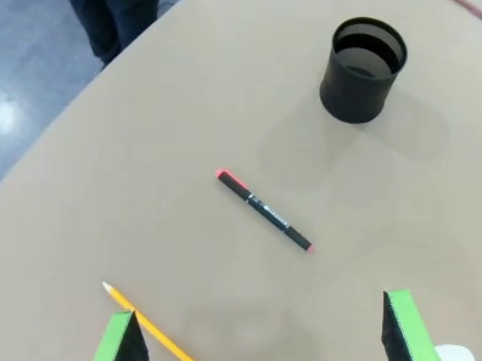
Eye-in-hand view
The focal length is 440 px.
Is the pen holder seen at (369,54) narrow enough to fit in a gripper that opens to 0.17 m?
Yep.
Toward the yellow pencil seen at (112,291) in the image: is the pen holder seen at (369,54) moved up or down?
Down.
Work out the camera-relative left/right, up/down and forward/back move that takes the pen holder seen at (369,54) to the spot where the black pen seen at (223,174) is. Measure in metres.
Left 0.172 m, down 0.145 m and back 0.006 m.
Keeping the black pen seen at (223,174) where it is, which way must the yellow pencil seen at (112,291) be moved to reach it, right or left?
Right.
